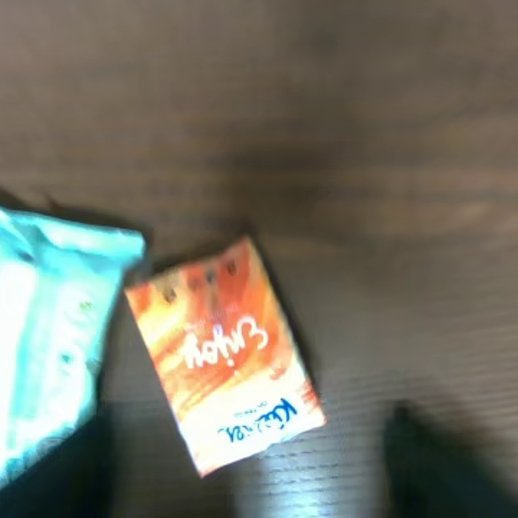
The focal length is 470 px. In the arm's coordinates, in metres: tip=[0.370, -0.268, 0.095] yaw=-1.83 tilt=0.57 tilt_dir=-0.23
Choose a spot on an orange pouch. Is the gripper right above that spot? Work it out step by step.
Orange pouch: at (212, 323)
Where the gripper would land: (249, 378)
Error right in the image ≈ -0.013 m
Error up in the image ≈ 0.019 m
Image right, in the arm's axes = (cos(yaw), sin(yaw)) = (cos(-1.83), sin(-1.83)) = (-0.256, -0.967)
Image up, in the arm's axes = (-sin(yaw), cos(yaw)) = (0.967, -0.256)
Move = error right * image right + error up * image up = -0.013 * (-0.256, -0.967) + 0.019 * (0.967, -0.256) = (0.022, 0.008) m
Target = tip + move = (0.370, -0.268) + (0.022, 0.008) = (0.392, -0.260) m
Distance to move = sqrt(0.022^2 + 0.008^2) = 0.023 m
Lined up (within 0.02 m)? 0.023 >= 0.02, so no
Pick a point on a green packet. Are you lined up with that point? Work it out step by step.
Green packet: at (26, 268)
Where the gripper would land: (249, 378)
Error right in the image ≈ -0.088 m
Error up in the image ≈ 0.040 m
Image right, in the arm's axes = (cos(yaw), sin(yaw)) = (cos(-1.83), sin(-1.83)) = (-0.256, -0.967)
Image up, in the arm's axes = (-sin(yaw), cos(yaw)) = (0.967, -0.256)
Move = error right * image right + error up * image up = -0.088 * (-0.256, -0.967) + 0.040 * (0.967, -0.256) = (0.061, 0.075) m
Target = tip + move = (0.370, -0.268) + (0.061, 0.075) = (0.431, -0.193) m
Distance to move = sqrt(0.061^2 + 0.075^2) = 0.097 m
Lined up (within 0.02 m)? 0.097 >= 0.02, so no
